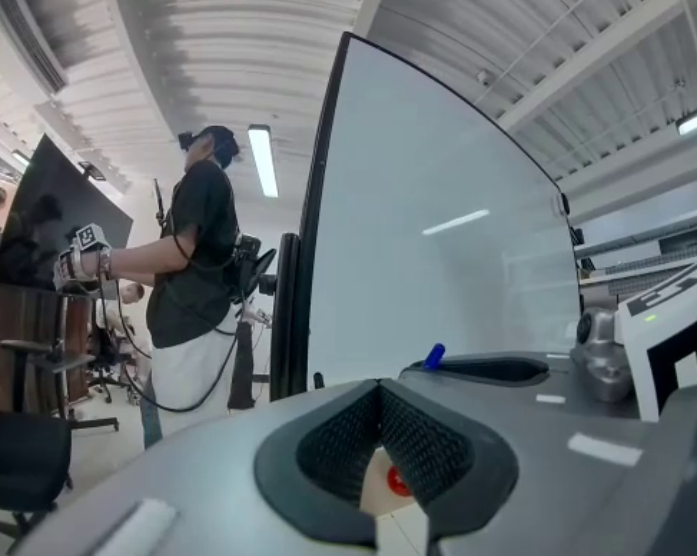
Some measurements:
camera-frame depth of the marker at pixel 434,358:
13 centimetres
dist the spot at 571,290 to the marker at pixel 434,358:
101 centimetres
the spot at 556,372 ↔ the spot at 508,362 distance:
3 centimetres
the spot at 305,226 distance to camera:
26 centimetres
